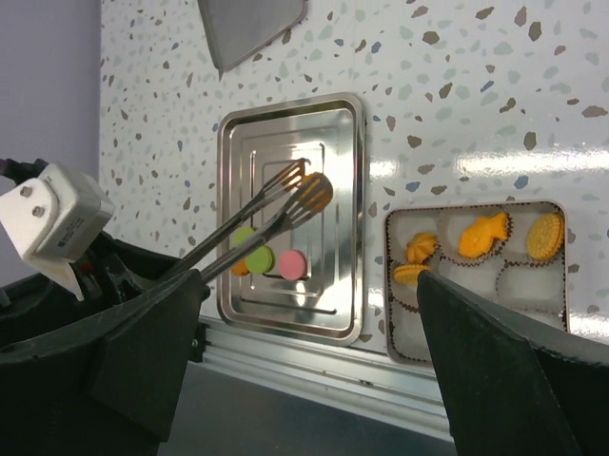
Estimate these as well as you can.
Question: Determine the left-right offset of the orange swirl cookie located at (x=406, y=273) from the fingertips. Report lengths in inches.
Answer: Roughly 4.3 inches to the right.

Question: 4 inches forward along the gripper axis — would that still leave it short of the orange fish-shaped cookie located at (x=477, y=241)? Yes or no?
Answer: Yes

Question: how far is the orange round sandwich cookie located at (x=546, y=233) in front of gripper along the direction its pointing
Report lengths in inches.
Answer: About 6.0 inches, forward only.

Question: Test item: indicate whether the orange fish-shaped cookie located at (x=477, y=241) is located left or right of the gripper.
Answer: Right, I think.

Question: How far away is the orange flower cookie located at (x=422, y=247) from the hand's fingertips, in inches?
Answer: 12.2 inches, roughly.

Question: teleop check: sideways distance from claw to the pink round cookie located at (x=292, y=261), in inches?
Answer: Maybe 1.1 inches to the left.

